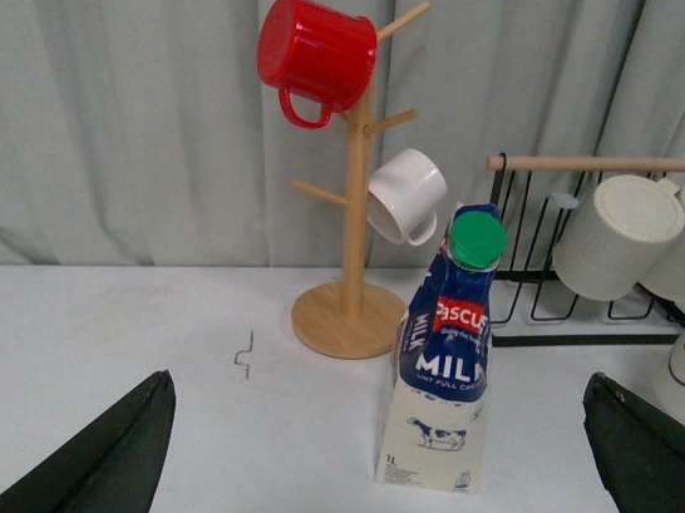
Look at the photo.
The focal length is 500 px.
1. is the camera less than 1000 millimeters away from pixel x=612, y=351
yes
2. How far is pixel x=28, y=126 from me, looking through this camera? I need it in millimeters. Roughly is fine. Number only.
489
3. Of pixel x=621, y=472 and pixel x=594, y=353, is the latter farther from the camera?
yes
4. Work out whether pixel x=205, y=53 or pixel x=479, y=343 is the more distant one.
pixel x=205, y=53
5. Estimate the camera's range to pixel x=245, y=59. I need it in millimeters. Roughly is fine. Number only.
483
